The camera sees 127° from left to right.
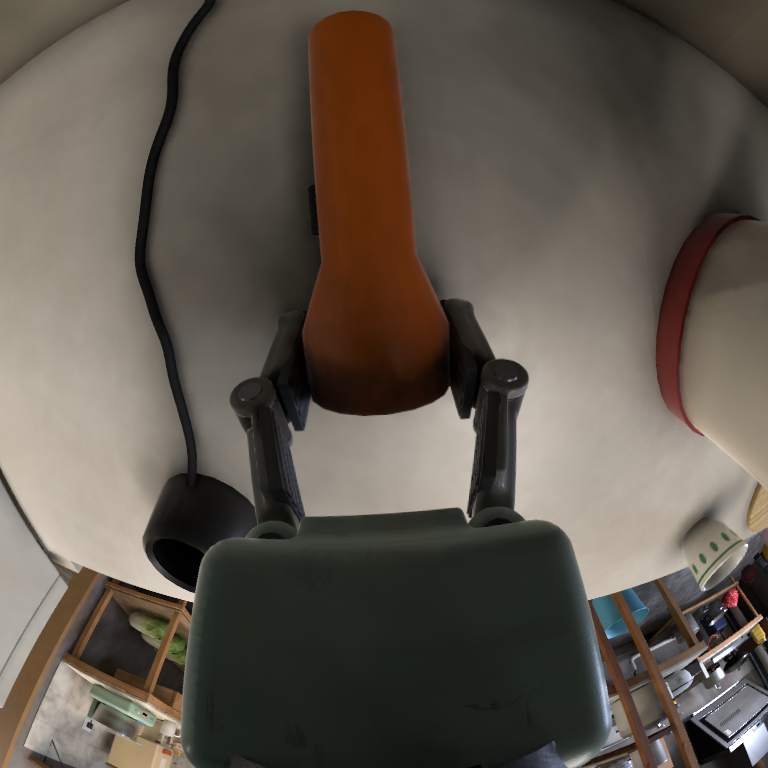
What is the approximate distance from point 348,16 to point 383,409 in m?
0.143

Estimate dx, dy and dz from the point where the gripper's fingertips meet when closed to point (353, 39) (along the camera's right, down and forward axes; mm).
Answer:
(-8, -103, -59)

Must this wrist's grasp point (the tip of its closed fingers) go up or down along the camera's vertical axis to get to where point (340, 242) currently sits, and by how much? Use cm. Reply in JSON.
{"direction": "up", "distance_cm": 3.0}

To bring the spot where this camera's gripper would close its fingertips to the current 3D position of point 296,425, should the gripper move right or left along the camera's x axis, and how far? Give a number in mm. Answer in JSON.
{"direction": "left", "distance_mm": 28}

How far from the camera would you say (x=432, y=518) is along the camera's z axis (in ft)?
0.201

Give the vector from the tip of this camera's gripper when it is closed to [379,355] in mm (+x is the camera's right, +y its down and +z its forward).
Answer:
(1, 6, -33)

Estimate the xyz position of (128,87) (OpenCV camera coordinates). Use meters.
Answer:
(-0.140, -0.162, 0.102)

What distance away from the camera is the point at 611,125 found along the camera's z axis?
0.117 metres

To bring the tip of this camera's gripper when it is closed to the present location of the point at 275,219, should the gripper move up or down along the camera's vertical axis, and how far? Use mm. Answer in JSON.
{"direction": "up", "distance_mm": 60}

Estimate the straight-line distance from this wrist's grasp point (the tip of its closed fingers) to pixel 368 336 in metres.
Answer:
0.034

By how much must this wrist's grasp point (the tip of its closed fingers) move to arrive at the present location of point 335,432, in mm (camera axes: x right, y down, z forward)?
(-23, 41, 49)

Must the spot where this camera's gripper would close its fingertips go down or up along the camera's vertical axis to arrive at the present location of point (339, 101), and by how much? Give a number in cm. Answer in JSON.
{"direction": "up", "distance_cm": 7.7}

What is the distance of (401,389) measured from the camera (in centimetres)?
10.7

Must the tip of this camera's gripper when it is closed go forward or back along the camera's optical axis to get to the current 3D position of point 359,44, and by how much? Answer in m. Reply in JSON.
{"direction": "back", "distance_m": 0.058}

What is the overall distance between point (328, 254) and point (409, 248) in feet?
0.088

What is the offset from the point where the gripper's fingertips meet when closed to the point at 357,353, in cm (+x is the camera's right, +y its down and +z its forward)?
(-0.5, 0.6, -3.3)

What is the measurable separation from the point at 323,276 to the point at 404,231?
0.100 feet

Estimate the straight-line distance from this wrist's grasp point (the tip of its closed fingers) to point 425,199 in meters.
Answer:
0.070

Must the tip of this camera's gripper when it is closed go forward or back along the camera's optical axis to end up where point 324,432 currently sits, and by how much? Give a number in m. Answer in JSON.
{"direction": "forward", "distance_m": 0.049}

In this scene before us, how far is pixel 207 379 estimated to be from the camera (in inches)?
6.74
